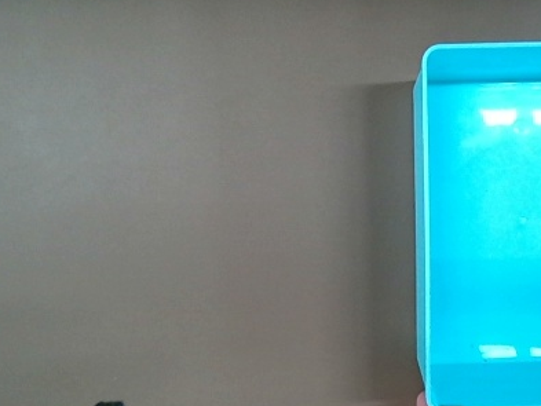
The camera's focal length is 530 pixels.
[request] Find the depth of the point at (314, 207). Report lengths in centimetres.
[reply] 55.7 cm
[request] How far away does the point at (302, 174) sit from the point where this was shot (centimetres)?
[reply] 55.8 cm
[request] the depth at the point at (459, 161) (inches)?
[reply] 21.2 in
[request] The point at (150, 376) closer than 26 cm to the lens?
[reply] no
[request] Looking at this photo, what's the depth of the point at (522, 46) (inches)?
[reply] 17.0 in
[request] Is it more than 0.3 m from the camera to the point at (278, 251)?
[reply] yes
